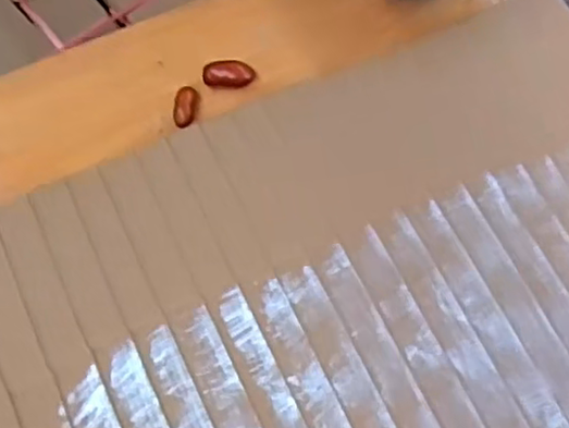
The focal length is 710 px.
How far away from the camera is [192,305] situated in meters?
0.448

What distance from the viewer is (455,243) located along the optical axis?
474 millimetres

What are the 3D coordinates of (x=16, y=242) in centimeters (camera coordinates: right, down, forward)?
(-17.0, 1.8, 46.3)

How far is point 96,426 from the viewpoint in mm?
420

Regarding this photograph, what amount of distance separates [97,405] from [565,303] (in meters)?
0.302

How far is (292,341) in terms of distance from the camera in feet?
1.448

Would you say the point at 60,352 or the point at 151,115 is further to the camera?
the point at 151,115

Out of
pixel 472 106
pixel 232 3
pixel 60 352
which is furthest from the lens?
pixel 232 3

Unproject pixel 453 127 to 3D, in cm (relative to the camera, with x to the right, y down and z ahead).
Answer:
(12.0, -6.1, 50.2)

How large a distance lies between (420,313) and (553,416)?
102 mm

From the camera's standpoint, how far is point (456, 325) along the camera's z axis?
17.71 inches

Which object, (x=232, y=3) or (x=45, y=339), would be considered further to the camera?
(x=232, y=3)

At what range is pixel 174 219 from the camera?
47.0cm

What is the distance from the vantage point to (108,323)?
0.443 meters

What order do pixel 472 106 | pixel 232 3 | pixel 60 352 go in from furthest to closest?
pixel 232 3
pixel 472 106
pixel 60 352

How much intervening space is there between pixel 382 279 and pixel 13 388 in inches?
9.19

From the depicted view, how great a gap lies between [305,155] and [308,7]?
14.7 centimetres

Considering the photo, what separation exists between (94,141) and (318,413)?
0.265 m

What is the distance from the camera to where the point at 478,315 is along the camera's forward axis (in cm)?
45.3

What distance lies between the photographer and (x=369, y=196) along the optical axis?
48.2 centimetres

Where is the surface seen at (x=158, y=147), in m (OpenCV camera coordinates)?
(-0.086, -0.045, 0.491)

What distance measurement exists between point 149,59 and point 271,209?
17.0 cm

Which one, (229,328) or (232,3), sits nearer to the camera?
(229,328)
